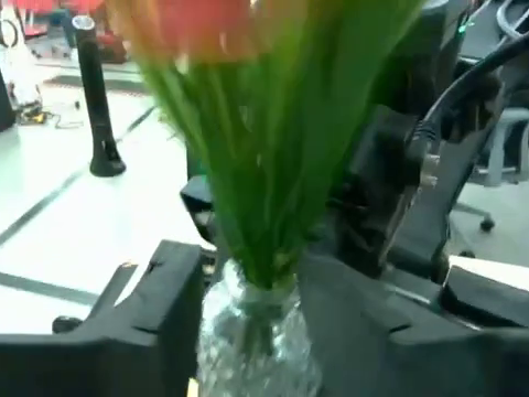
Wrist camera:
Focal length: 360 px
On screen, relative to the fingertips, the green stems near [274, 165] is higher.
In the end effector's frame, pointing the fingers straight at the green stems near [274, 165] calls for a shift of 0.3in right and 1.1in up.
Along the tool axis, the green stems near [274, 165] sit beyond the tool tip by 0.5in.
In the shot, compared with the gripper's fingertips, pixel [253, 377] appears lower.
